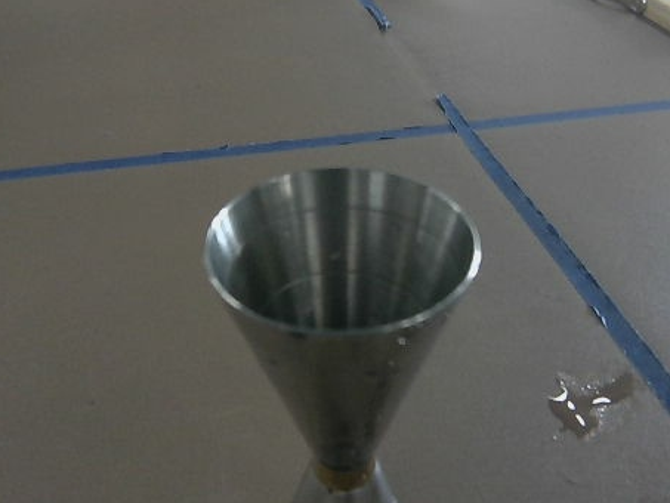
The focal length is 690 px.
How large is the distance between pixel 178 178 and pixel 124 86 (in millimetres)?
118

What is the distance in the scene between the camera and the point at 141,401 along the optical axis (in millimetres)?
242

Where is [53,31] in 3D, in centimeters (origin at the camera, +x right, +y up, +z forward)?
(-20.3, 15.9, 50.4)

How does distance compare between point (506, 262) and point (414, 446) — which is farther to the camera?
point (506, 262)

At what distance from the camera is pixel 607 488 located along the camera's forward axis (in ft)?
0.697

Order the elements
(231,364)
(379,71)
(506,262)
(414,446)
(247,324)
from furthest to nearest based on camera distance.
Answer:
(379,71)
(506,262)
(231,364)
(414,446)
(247,324)

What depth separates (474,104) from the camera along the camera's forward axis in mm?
416

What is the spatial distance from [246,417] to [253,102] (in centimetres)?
23.4

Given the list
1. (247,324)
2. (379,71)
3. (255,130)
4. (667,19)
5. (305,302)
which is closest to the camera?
(247,324)

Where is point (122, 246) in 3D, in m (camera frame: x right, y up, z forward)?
(-0.094, 0.002, 0.308)

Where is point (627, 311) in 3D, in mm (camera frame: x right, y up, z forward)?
(118, -24, 274)

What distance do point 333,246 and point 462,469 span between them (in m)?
0.113

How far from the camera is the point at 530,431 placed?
9.03 inches

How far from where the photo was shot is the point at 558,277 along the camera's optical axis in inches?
11.44

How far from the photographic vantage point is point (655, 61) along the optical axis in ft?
1.539

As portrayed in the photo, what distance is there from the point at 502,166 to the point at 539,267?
8.3 cm

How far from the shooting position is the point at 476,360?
25.4cm

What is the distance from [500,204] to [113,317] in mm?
184

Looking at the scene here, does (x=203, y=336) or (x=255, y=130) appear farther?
(x=255, y=130)

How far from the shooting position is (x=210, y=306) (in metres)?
0.278

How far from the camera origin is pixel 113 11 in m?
0.537

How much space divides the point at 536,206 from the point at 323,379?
0.776 ft
